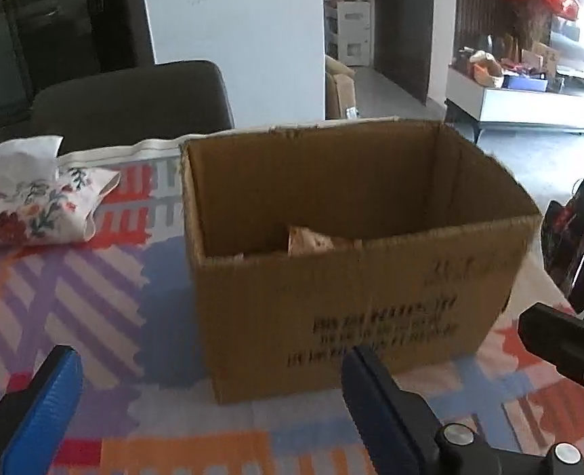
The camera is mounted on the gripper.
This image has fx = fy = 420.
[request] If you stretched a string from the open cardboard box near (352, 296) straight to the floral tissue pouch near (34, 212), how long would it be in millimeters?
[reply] 372 mm.
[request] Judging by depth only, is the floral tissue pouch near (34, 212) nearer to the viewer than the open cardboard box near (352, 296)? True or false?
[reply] False.
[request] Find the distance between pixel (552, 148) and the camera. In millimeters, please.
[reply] 2318 mm.
